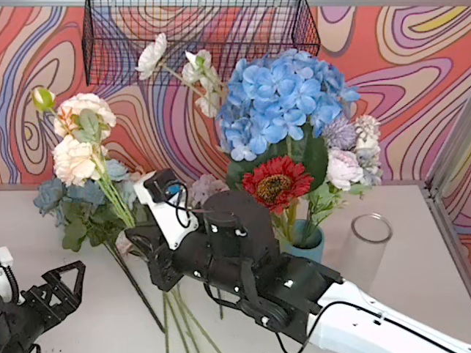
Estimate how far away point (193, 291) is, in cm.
105.6
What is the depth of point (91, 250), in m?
1.117
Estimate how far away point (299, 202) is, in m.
0.832
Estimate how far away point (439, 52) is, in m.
1.046
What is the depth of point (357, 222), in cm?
92.0
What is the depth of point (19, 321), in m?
0.736
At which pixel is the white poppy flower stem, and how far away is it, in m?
(196, 73), 0.807 m
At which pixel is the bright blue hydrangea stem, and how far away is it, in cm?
(275, 95), 67.3 cm
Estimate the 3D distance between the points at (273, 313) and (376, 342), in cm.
10.2
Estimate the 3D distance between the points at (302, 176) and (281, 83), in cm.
14.6
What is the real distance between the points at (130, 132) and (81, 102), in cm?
51.7
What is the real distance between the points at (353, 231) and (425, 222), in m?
0.404
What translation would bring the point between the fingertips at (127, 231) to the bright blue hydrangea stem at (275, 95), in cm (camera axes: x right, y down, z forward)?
18.9, -16.9, -7.0
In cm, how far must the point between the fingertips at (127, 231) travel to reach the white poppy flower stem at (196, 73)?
26.6
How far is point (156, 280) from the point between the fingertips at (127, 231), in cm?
10.1
